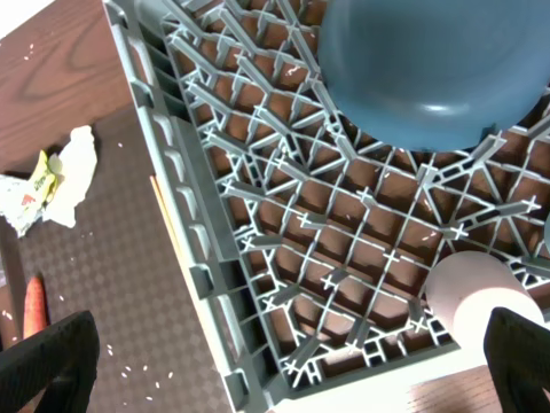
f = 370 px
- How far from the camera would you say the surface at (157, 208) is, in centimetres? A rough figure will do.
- 46 centimetres
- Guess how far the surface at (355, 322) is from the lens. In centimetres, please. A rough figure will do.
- 34 centimetres
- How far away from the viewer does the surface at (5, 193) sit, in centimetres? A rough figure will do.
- 51 centimetres
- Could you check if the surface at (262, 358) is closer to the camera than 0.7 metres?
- yes
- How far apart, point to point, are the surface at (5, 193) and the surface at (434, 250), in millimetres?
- 539 millimetres
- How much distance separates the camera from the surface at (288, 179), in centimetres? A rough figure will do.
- 40 centimetres
